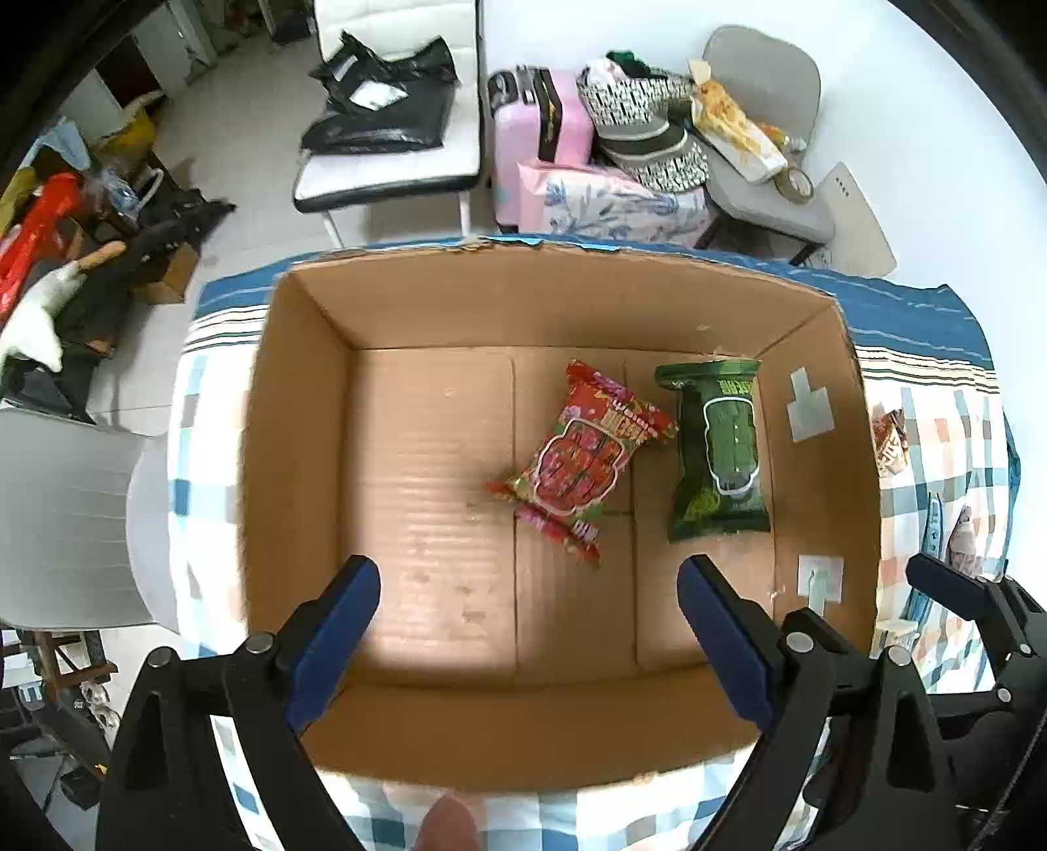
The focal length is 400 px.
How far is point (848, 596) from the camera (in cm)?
17.8
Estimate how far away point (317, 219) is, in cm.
111.4
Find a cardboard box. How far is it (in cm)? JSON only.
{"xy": [409, 374], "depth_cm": 26.8}
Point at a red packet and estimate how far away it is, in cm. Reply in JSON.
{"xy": [561, 491], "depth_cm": 23.8}
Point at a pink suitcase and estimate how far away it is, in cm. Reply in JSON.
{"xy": [540, 116], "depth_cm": 66.0}
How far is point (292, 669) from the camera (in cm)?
6.2
